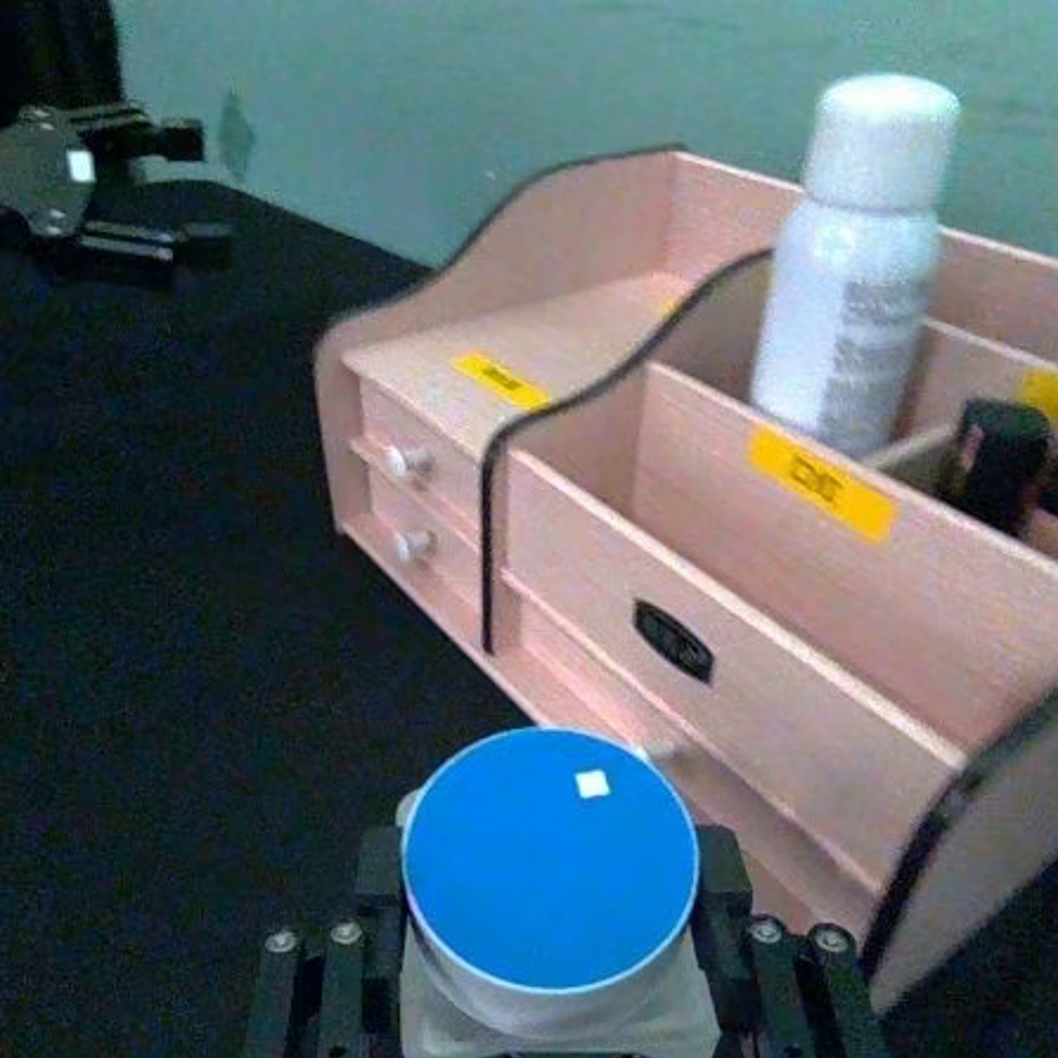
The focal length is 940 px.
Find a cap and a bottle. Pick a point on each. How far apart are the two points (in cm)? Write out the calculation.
Cap: pixel (881, 143), depth ≈ 23.2 cm
Bottle: pixel (855, 254), depth ≈ 24.5 cm
Gap across the image ≈ 2.4 cm
Depth gap = 24.5 − 23.2 = 1.3 cm
Straight-line distance = √(gap across the image² + depth gap²) = √(2.4² + 1.3²) = 2.7 cm
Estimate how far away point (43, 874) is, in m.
0.273
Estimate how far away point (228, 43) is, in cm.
77.9
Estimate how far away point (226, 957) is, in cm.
25.2
